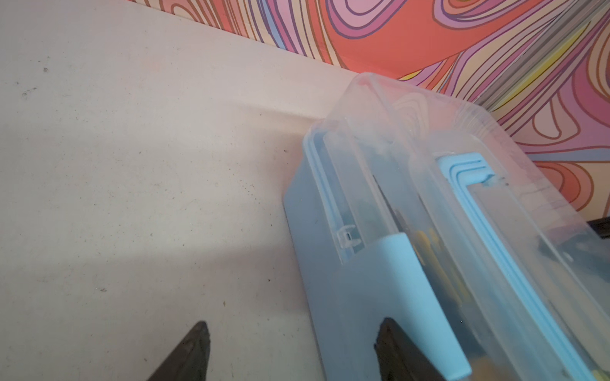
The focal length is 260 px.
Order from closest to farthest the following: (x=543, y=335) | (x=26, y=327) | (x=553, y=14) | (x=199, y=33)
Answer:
1. (x=543, y=335)
2. (x=26, y=327)
3. (x=199, y=33)
4. (x=553, y=14)

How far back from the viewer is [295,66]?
407mm

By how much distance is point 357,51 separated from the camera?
0.508 m

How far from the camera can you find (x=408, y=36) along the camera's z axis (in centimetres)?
51.2

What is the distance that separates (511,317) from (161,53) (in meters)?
0.364

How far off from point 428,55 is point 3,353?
68.5cm

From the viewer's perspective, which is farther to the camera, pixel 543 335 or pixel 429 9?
pixel 429 9

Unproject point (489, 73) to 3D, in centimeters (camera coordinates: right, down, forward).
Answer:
(43.7, -26.1, 63.8)

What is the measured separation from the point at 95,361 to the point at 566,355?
20.3 cm

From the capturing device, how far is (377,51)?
1.700 ft

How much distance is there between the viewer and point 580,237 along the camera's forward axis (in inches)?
6.89

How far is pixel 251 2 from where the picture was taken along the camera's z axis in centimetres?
39.8

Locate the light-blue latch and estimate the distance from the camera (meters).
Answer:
[416, 295], 0.095 meters

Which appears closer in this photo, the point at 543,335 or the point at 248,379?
the point at 543,335

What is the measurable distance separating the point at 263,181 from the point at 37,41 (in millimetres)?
244

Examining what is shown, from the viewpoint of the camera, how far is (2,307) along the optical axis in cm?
12.5

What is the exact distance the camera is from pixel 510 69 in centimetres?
63.5

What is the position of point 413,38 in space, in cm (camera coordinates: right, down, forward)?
(21.2, -28.0, 51.9)
